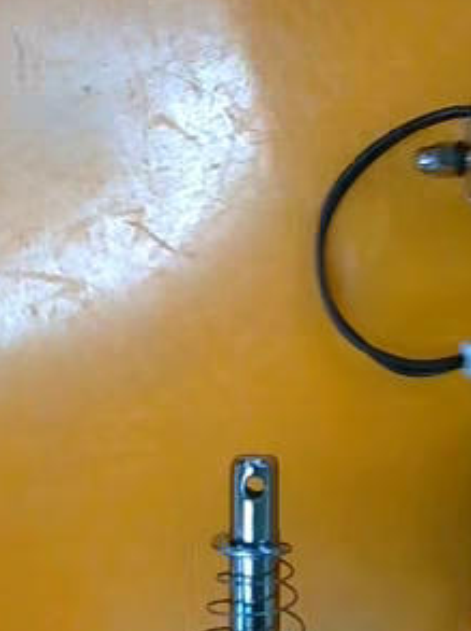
The surface at [441, 143] — depth in cm?
15.1 centimetres
The surface at [194, 601] — depth in cm?
17.3 centimetres
The surface at [209, 87] — depth in cm?
15.5 centimetres
The surface at [398, 315] — depth in cm?
15.8 centimetres
The surface at [347, 220] — depth in cm?
15.6 centimetres
The surface at [211, 302] — depth in cm?
16.1 centimetres
Straight-line distance, the surface at [194, 601] to the surface at [398, 315] in cm?
7.3 centimetres
camera to the surface at [9, 431] distance pls
Use cm.
17.1 centimetres
